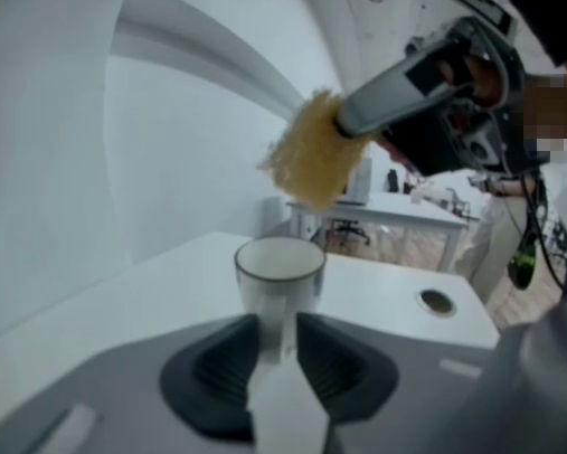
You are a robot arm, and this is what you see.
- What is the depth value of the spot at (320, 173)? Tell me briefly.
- The spot at (320, 173) has a depth from the camera of 11.2 cm.
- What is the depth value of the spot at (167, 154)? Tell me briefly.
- The spot at (167, 154) has a depth from the camera of 44.6 cm.
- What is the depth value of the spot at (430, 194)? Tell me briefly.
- The spot at (430, 194) has a depth from the camera of 312.0 cm.
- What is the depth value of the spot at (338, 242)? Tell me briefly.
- The spot at (338, 242) has a depth from the camera of 234.8 cm.
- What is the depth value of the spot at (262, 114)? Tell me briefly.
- The spot at (262, 114) has a depth from the camera of 87.7 cm.
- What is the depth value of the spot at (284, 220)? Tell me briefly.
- The spot at (284, 220) has a depth from the camera of 135.4 cm.
